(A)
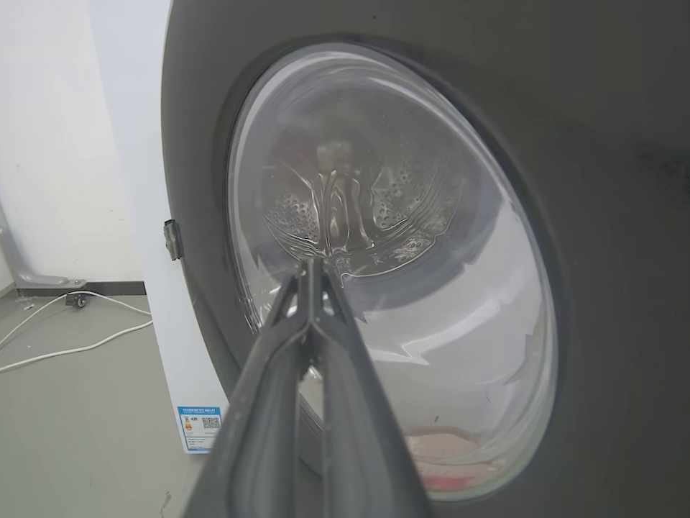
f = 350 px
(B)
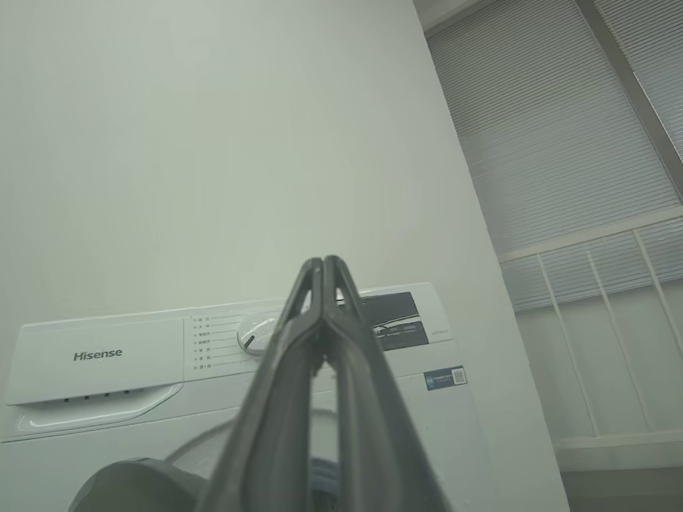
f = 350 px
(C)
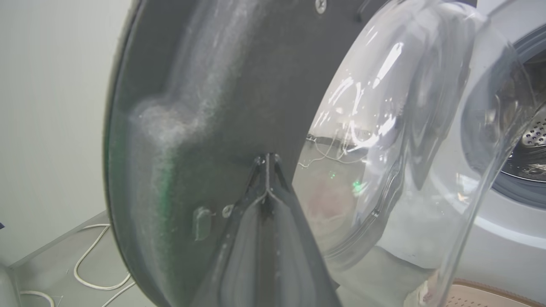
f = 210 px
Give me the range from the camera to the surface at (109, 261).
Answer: About 66.5 cm.
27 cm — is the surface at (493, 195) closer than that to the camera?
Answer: No.
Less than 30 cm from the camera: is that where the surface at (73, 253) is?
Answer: No.
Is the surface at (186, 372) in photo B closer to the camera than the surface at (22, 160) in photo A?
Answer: Yes.
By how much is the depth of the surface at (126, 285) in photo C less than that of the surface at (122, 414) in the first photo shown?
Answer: 12.7 cm.
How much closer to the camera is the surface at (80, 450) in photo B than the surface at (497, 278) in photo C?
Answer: 6.5 cm.
